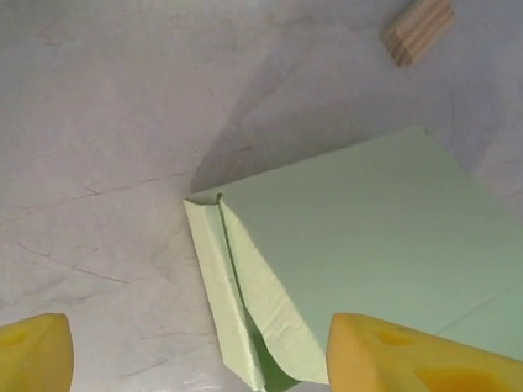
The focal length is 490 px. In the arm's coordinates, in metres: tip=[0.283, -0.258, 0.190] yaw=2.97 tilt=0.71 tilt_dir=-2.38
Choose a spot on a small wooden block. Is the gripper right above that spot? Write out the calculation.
Small wooden block: pixel (417, 24)
Spot straight below the gripper: (44, 256)
Gap right in the image ≈ 0.246 m
Gap up in the image ≈ 0.151 m
Image right, in the arm's axes = (cos(yaw), sin(yaw)) = (cos(2.97), sin(2.97)) = (-0.985, 0.171)
Image up, in the arm's axes = (-sin(yaw), cos(yaw)) = (-0.171, -0.985)
Move = gap right × image right + gap up × image up = 0.246 × (-0.985, 0.171) + 0.151 × (-0.171, -0.985) = (-0.268, -0.107) m
Target = tip + move = (0.283, -0.258) + (-0.268, -0.107) = (0.015, -0.365) m
Length of the move = √((-0.268)² + (-0.107)²) = 0.289 m
Lined up (within 0.02 m)? 0.289 ≥ 0.02, so no
